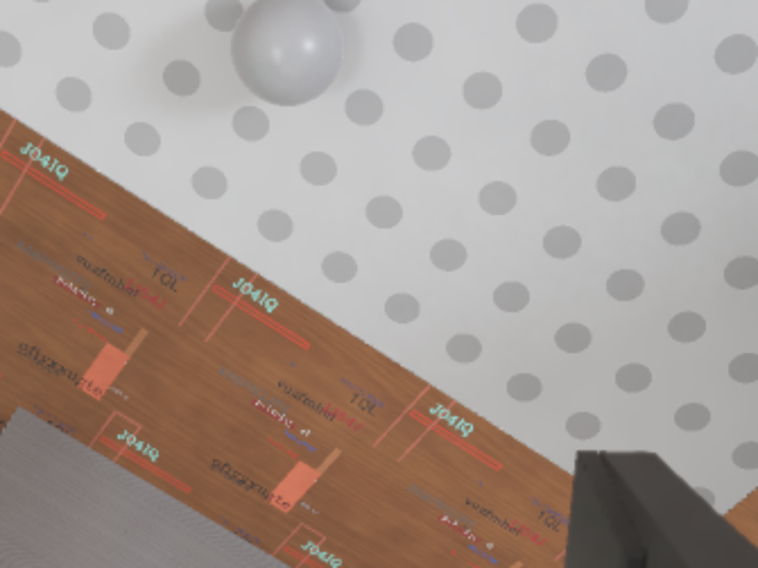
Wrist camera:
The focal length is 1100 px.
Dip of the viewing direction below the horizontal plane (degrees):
60
